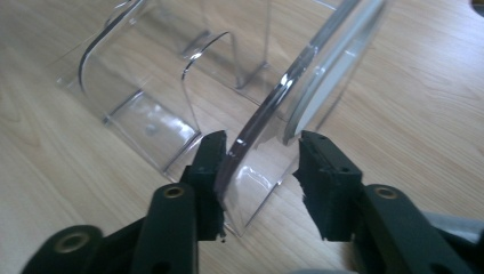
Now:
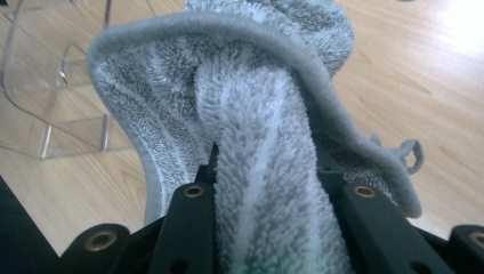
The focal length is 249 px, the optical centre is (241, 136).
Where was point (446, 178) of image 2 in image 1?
out of view
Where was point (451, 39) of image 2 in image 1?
out of view
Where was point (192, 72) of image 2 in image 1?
out of view
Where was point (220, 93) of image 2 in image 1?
out of view
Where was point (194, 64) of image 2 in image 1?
out of view
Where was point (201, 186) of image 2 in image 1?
on the gripper
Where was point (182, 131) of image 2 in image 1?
out of view
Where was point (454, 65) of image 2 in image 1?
out of view
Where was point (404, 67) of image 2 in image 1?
out of view
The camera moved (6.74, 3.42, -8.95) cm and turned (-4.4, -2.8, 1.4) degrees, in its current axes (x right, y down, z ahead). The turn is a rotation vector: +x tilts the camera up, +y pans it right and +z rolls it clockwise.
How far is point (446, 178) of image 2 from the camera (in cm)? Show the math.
In image 1: out of view, so can't triangulate
Depth ≈ 23.8 cm
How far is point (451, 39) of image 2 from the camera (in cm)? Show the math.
In image 1: out of view, so can't triangulate
Depth ≈ 29.5 cm
